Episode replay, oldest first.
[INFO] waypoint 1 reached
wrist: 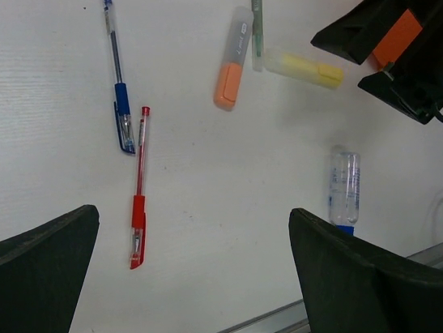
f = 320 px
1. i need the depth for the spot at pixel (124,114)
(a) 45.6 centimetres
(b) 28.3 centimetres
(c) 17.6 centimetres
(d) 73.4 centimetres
b
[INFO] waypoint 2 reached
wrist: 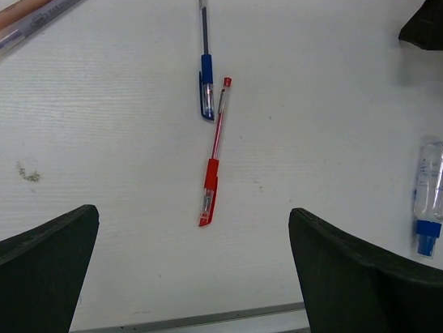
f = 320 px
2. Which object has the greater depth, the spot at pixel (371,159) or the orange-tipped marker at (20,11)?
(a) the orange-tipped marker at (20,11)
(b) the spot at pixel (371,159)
b
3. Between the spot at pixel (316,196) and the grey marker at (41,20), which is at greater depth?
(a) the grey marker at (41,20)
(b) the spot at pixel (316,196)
b
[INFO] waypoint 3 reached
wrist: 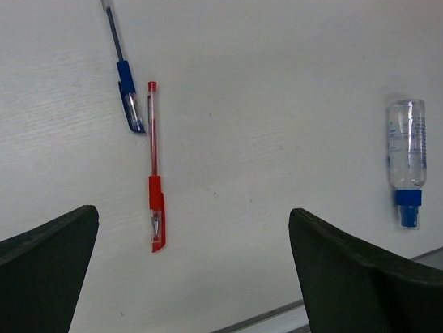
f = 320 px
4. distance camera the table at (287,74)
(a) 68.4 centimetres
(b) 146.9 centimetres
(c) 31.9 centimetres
c
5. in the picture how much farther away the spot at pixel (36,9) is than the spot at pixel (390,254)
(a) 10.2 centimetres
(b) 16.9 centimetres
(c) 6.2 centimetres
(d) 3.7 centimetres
b
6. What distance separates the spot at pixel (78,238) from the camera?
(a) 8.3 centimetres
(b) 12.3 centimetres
b
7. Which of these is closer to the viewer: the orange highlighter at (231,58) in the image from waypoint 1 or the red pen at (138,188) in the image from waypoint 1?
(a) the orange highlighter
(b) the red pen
b
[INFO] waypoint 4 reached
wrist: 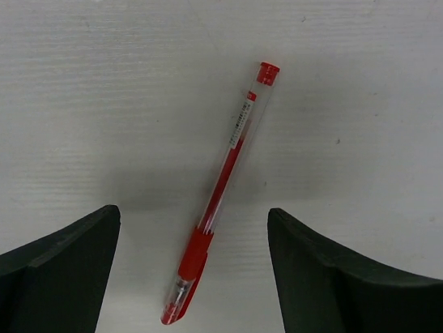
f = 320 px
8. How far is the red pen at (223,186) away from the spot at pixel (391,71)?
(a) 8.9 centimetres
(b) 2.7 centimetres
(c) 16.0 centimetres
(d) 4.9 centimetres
a
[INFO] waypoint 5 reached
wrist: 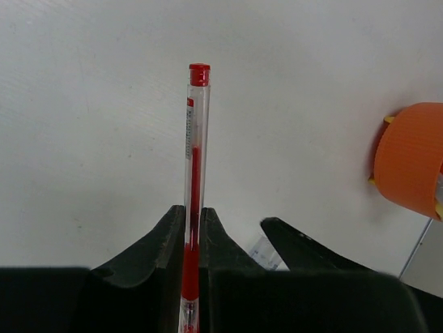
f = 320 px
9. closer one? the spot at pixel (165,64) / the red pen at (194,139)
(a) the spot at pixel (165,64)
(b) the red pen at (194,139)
b
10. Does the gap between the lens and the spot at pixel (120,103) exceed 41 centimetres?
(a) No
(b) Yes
a
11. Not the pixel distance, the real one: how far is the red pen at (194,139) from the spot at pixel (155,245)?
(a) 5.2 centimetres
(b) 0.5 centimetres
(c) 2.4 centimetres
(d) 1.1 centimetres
a
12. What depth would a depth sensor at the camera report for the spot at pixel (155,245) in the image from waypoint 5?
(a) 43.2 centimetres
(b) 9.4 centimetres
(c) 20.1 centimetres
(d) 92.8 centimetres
b
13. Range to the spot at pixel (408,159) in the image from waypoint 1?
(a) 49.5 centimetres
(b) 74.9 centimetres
a
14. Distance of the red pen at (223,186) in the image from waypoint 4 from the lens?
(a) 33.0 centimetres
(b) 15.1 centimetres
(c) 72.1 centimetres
b
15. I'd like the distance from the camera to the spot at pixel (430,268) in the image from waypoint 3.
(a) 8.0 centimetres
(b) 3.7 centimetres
a
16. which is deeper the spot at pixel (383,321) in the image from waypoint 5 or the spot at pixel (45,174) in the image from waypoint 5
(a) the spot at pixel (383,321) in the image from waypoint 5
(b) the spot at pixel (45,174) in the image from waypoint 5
b
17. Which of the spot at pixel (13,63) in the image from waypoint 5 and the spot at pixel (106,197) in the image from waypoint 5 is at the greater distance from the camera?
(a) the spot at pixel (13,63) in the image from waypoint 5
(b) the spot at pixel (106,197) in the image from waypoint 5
b
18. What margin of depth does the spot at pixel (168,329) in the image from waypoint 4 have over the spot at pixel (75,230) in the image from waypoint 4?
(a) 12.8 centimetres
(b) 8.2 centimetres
b
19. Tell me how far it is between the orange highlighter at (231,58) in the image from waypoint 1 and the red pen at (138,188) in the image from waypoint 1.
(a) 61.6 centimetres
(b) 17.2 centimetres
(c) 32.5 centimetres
b
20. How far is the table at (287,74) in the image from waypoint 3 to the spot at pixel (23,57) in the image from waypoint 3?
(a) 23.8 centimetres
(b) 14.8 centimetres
a
